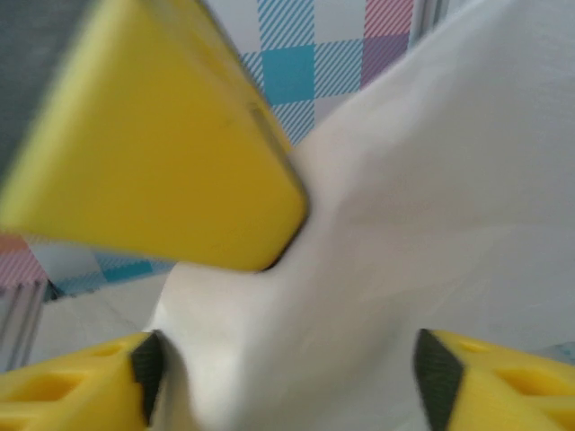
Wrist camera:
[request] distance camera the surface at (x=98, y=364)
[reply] about 0.072 m
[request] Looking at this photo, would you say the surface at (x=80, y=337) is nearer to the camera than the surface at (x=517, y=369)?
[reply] no
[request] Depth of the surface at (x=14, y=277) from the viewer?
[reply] about 0.619 m
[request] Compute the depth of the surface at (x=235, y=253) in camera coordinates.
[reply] about 0.058 m
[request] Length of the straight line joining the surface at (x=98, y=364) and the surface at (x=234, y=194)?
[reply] about 0.050 m
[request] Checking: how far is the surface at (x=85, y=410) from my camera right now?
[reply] about 0.061 m
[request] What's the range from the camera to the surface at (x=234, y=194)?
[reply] about 0.053 m
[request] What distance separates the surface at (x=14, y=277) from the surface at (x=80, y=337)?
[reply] about 0.199 m
